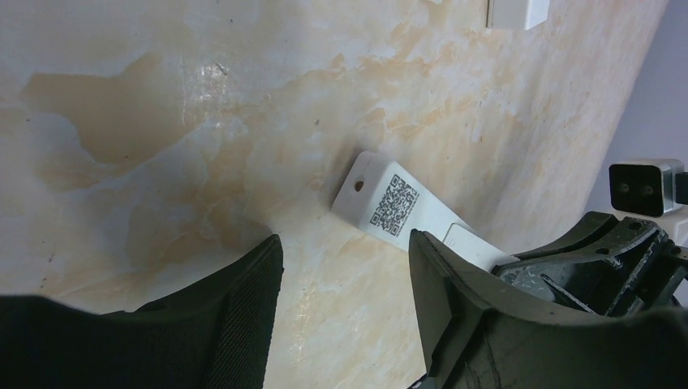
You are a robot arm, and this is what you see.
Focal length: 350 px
What is the depth separation between the point at [77, 272] and the point at [396, 57], the farther of the two? I need it in centimetres.

6.4

farther from camera: the point at [599, 290] than the point at [316, 153]? (Y/N)

Y

Which object, the point at [209, 296] or the point at [508, 75], has more distance to the camera?

point at [508, 75]

From where this photo was taken, how far away is the point at [280, 369]? I need it in centimetres.

18.5

Estimate the true distance between the point at [599, 290] and the point at [209, 296]. I need it in centimetres.

26.9

